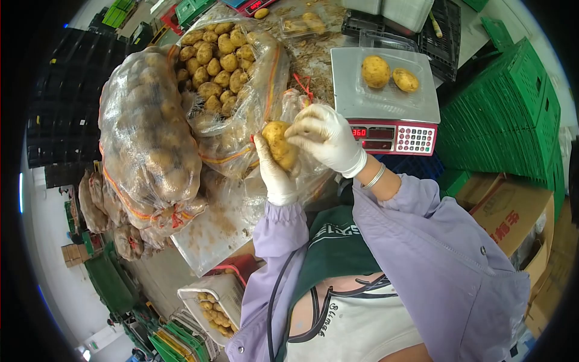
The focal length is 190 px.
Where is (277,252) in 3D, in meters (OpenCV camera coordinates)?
(-0.043, 0.114, 0.290)

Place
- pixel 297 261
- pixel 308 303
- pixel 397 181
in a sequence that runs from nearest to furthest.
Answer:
pixel 308 303 < pixel 397 181 < pixel 297 261

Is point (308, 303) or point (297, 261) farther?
point (297, 261)

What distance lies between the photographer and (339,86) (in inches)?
16.70

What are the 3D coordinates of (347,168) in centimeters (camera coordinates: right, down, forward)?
(6.6, -2.3, 27.2)

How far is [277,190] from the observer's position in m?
0.283

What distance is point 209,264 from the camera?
2.350 ft

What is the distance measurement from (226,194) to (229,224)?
119mm

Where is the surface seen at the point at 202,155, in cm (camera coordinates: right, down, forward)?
(-30.7, -8.8, 50.5)

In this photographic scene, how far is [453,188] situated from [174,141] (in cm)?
128.7

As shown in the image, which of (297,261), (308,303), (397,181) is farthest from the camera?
(297,261)

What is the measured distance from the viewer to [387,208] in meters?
0.295

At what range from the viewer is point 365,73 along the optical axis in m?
0.365

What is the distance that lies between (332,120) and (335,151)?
0.042m

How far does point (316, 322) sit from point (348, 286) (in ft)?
0.209

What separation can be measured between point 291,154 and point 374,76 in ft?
0.938

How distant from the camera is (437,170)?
1.087m

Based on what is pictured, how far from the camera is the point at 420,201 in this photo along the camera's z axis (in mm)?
269

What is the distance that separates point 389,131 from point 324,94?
22.9cm

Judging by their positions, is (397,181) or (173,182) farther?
(173,182)

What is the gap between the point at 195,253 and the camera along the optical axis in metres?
0.734

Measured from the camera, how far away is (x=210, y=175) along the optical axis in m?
0.650
